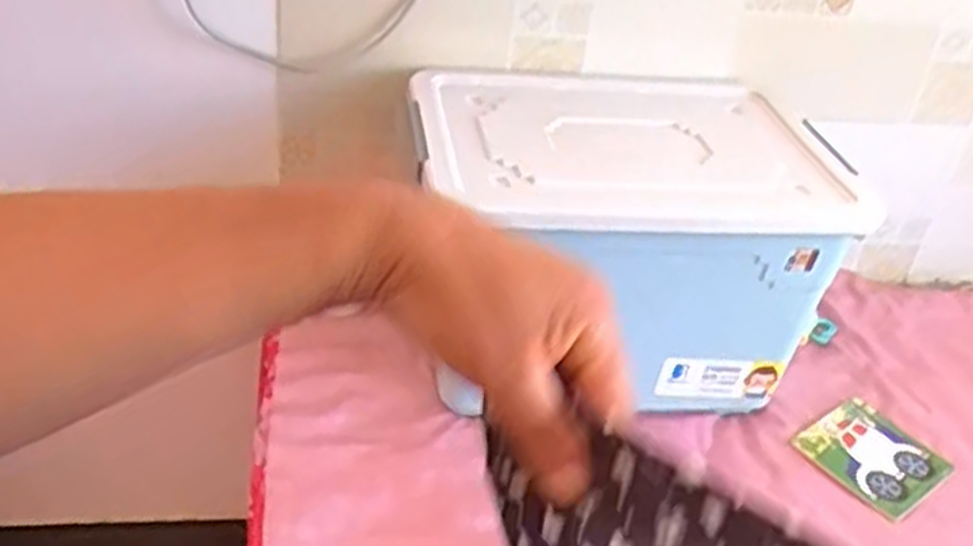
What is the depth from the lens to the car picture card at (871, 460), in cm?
118.2
